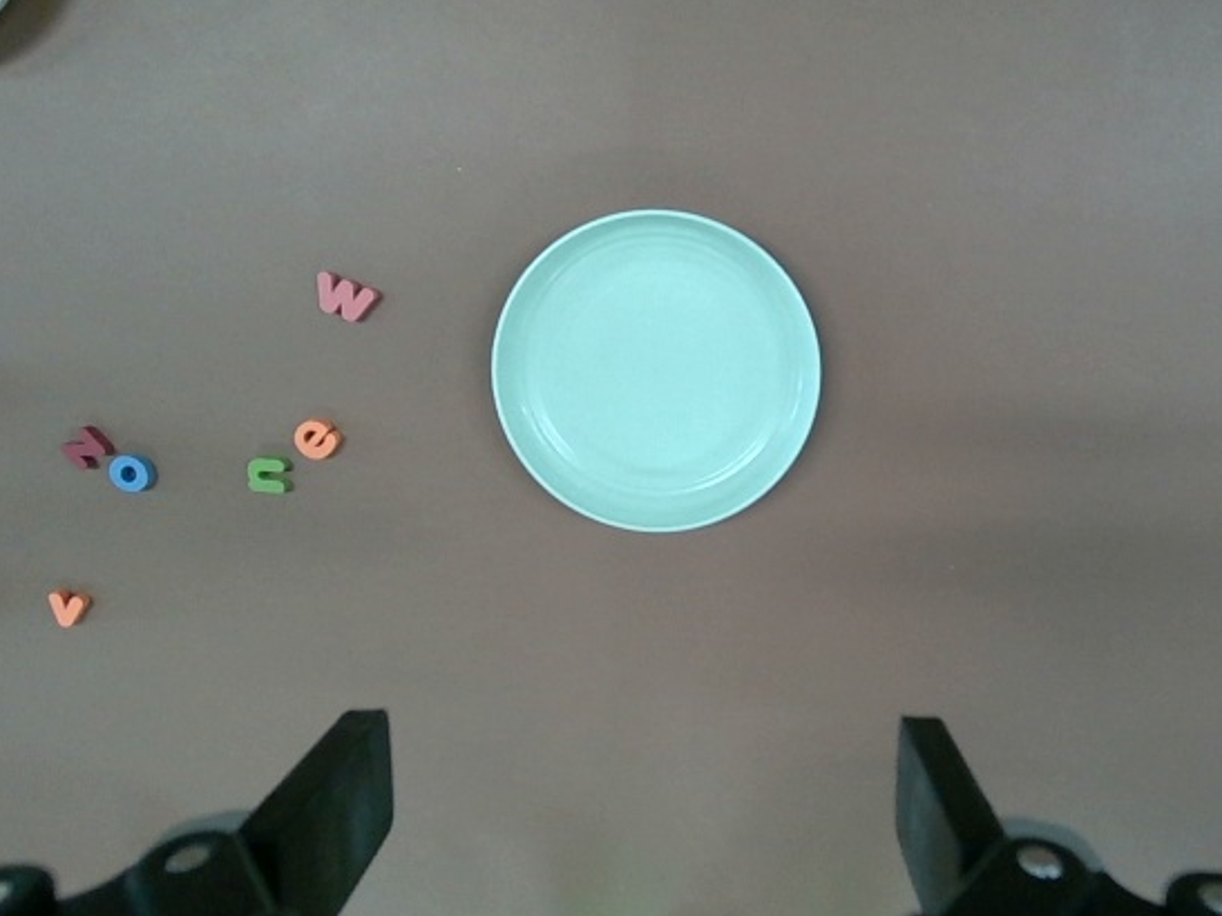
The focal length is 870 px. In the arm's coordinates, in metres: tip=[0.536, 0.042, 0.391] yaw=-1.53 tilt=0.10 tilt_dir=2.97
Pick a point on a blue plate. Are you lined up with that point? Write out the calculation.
Blue plate: pixel (655, 367)
Going straight down, the gripper lands at: (698, 382)
Error right in the image: about -0.027 m
Error up in the image: about 0.010 m
Image right, in the arm's axes = (cos(yaw), sin(yaw)) = (cos(-1.53), sin(-1.53)) = (0.041, -0.999)
Image up, in the arm's axes = (-sin(yaw), cos(yaw)) = (0.999, 0.041)
Move = error right * image right + error up * image up = -0.027 * (0.041, -0.999) + 0.010 * (0.999, 0.041) = (0.009, 0.027) m
Target = tip + move = (0.536, 0.042) + (0.009, 0.027) = (0.545, 0.069) m
Distance to move = sqrt(0.009^2 + 0.027^2) = 0.028 m
Lined up (within 0.02 m)? 0.028 >= 0.02, so no
